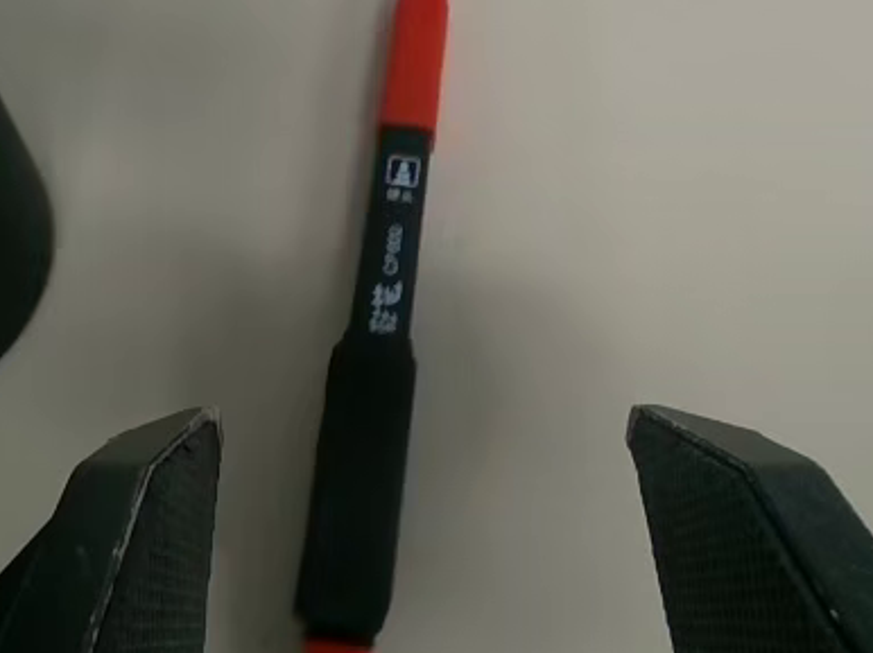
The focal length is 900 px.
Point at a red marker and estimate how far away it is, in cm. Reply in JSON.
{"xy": [349, 561], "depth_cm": 12.8}
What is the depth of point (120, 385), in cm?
14.4
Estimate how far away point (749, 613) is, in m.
0.073
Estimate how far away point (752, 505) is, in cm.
7.3
